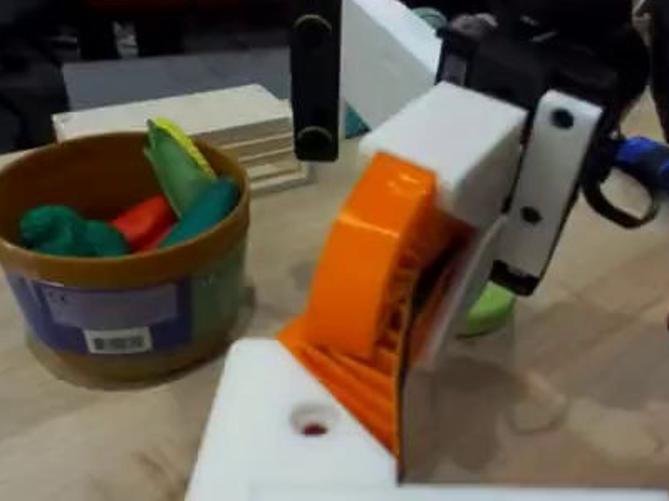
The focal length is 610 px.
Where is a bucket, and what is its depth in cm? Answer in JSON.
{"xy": [114, 267], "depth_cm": 28.9}
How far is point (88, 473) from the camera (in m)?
0.307
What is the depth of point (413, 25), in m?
0.264
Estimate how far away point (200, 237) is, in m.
0.308
